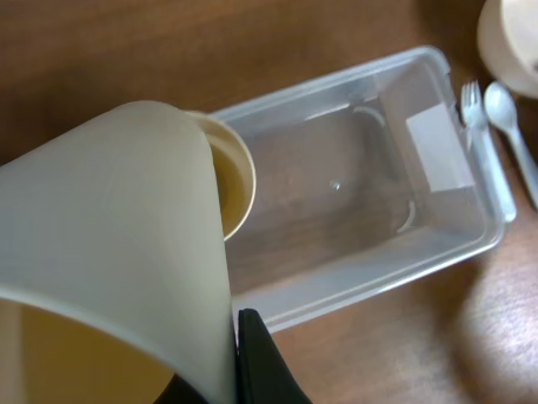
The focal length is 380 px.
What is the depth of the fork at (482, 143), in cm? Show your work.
Real span ≈ 16.1 cm
Opposite edges: (465, 85), (506, 222)
Span in pixels = sqrt((506 - 465)^2 + (222 - 85)^2) = 143 px
Depth = focal length * real span / span in pixels = 380 * 16.1 / 143 = 42.8 cm
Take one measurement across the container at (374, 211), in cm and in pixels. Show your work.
Real span ≈ 18.7 cm
Opposite edges: (307, 81), (377, 292)
Span in pixels = sqrt((377 - 307)^2 + (292 - 81)^2) = 222 px
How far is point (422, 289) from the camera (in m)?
0.422
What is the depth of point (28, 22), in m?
0.418
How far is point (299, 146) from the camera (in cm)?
42.3
